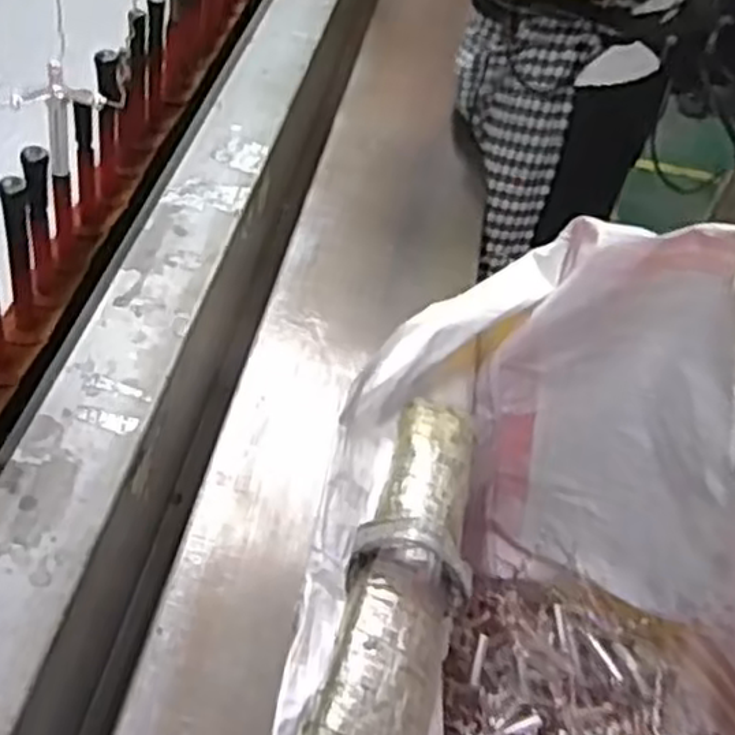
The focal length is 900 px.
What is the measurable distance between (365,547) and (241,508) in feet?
0.444

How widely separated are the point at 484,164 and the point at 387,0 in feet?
2.036

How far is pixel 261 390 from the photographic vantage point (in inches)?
39.17

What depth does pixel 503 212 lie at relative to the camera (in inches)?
55.87

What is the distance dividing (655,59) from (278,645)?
991 mm

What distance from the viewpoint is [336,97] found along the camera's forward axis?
4.794 ft

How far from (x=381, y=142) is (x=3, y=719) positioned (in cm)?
107.5

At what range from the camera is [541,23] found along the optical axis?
4.230ft

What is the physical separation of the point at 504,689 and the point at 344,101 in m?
0.920

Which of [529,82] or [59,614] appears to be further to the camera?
[529,82]

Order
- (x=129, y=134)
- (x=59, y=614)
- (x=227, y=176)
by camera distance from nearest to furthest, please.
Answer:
(x=59, y=614)
(x=129, y=134)
(x=227, y=176)

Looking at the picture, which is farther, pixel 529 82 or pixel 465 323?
pixel 529 82

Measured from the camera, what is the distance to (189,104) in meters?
1.026

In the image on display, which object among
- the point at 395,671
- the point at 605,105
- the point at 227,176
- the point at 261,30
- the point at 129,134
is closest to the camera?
the point at 395,671

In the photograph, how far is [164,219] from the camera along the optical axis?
0.888 metres

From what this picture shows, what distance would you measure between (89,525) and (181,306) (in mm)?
250

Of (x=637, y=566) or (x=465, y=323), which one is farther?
(x=637, y=566)

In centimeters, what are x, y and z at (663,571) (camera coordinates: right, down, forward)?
(36.1, 25.8, 121.9)

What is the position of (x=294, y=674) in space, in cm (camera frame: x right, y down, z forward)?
(-6.5, 25.6, 75.1)

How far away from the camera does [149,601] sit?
788 millimetres

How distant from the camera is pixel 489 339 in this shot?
113.9 cm

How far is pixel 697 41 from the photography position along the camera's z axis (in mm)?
1374

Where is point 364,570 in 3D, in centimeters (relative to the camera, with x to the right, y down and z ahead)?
(-0.8, 18.0, 80.9)
